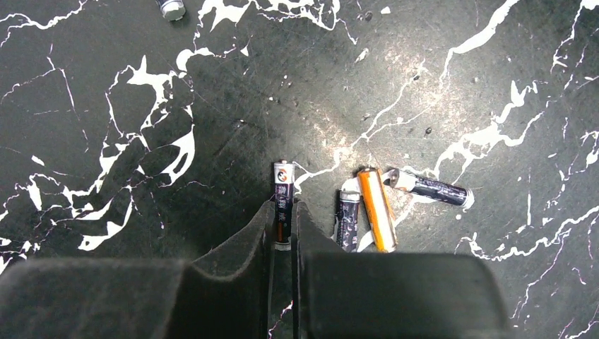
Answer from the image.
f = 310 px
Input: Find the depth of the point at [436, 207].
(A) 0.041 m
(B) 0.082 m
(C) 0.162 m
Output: C
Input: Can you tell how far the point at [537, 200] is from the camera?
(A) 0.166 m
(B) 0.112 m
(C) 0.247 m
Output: A
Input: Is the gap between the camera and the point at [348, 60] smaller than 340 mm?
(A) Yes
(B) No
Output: A
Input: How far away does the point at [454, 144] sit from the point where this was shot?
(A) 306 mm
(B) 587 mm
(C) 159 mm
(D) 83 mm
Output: C
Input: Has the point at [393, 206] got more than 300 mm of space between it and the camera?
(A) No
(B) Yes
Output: A
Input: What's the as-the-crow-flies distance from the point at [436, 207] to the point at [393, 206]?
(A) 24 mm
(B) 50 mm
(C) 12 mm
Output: A
